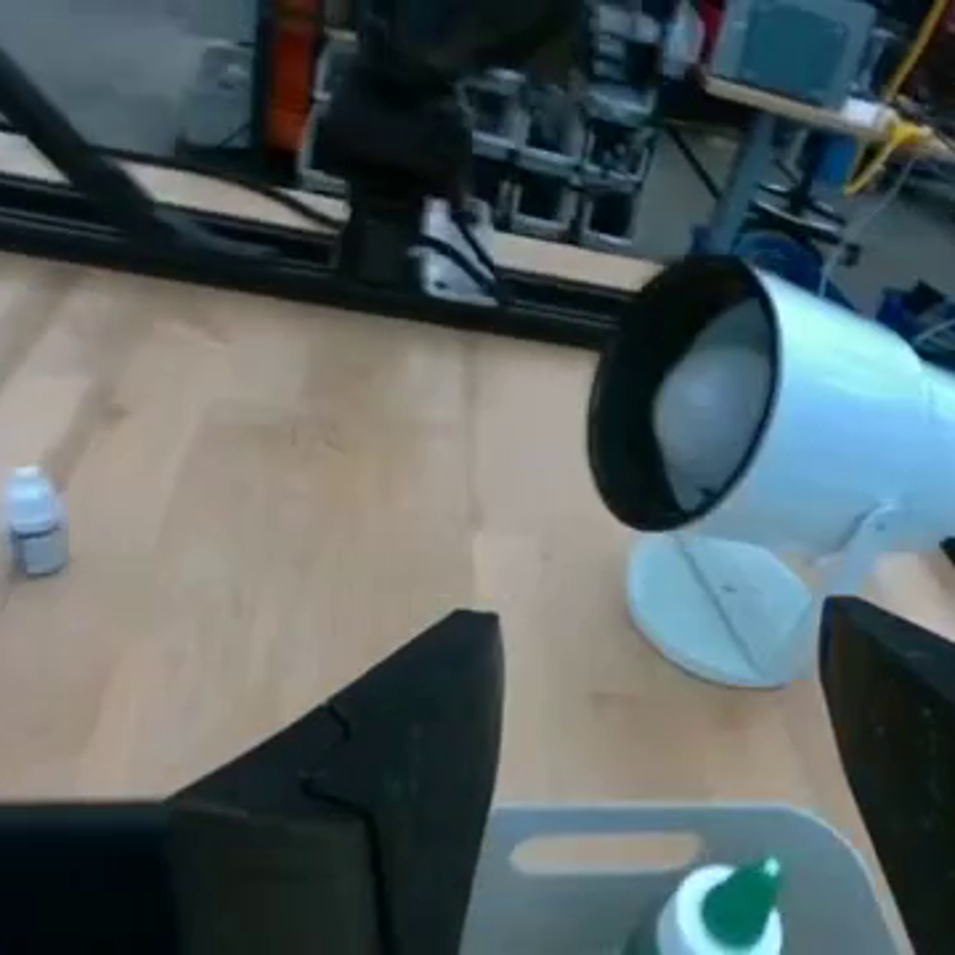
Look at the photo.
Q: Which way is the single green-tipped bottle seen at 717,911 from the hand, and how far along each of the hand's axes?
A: About 2.0 cm to the right, 10.6 cm down and 5.4 cm forward.
